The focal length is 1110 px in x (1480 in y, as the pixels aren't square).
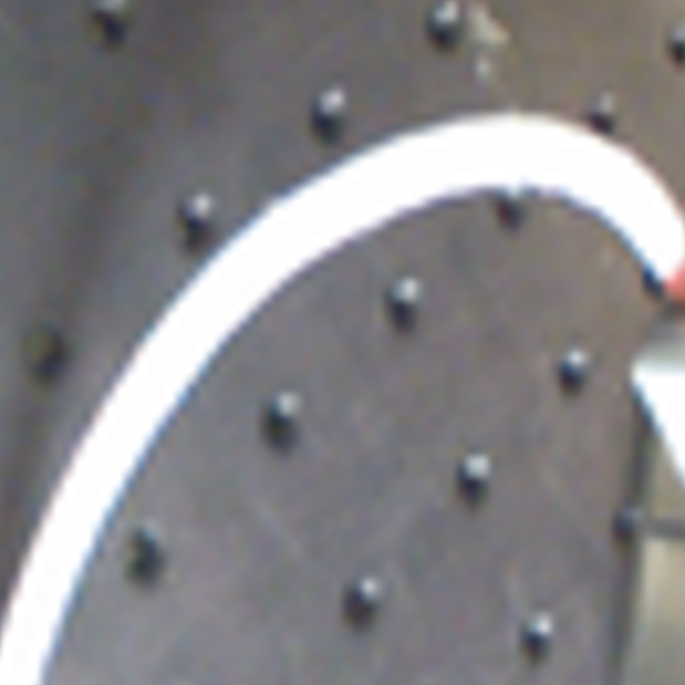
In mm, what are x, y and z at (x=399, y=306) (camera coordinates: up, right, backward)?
(4, 9, -172)

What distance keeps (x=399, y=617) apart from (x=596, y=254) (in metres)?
0.060

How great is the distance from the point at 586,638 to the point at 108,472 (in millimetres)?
96

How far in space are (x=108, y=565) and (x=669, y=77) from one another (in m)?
0.123

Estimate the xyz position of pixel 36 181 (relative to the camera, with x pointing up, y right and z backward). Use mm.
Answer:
(16, -40, -142)

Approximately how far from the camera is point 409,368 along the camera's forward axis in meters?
0.170

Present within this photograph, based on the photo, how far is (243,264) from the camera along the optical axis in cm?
12.6

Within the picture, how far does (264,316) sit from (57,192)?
0.108ft

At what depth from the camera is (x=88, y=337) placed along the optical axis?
0.477 ft

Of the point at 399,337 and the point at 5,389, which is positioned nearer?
the point at 5,389

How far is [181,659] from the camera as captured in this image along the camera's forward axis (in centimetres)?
15.1

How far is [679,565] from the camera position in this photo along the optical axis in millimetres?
195

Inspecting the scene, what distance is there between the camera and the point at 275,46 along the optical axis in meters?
0.160

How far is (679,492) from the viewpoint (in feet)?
0.637

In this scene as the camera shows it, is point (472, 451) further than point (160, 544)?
Yes

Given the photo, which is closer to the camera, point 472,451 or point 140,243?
point 140,243

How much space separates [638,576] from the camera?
7.49 inches
